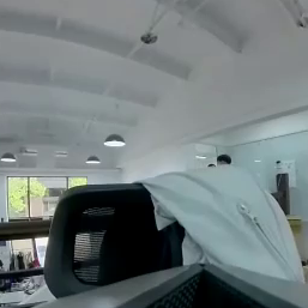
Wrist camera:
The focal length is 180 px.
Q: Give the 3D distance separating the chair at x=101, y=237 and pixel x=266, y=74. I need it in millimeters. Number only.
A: 3125
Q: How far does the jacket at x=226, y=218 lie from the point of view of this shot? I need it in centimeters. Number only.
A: 14.8
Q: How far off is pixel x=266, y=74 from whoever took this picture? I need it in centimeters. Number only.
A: 238.6
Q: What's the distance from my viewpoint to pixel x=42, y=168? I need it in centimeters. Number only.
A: 605.6
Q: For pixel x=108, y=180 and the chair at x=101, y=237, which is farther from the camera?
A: pixel x=108, y=180
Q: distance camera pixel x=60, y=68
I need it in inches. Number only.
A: 150.7
